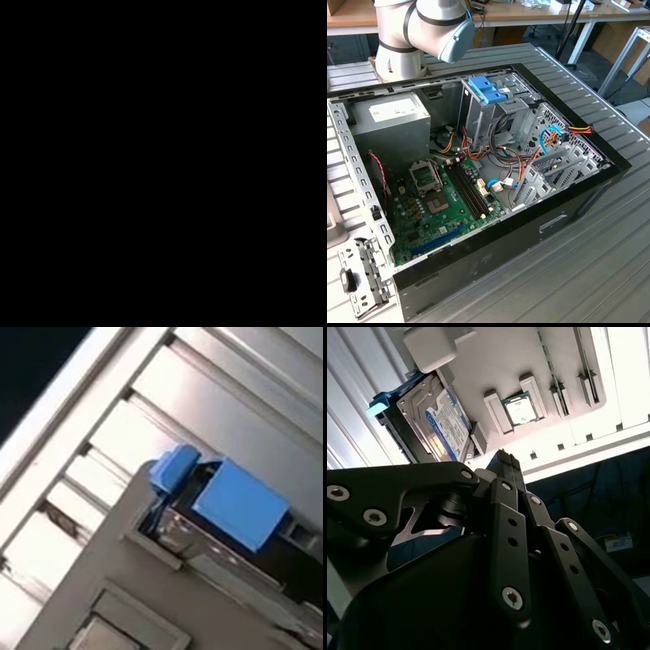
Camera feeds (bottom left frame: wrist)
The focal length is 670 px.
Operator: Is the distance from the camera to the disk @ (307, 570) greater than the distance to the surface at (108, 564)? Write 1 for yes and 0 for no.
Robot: 0
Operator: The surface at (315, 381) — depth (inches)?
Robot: 15.3 in
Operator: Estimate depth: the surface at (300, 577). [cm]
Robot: 21.8 cm
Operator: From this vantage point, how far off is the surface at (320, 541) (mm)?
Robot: 220 mm
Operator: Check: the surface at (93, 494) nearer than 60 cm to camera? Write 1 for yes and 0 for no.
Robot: 1
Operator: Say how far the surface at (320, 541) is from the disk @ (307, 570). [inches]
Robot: 0.4 in
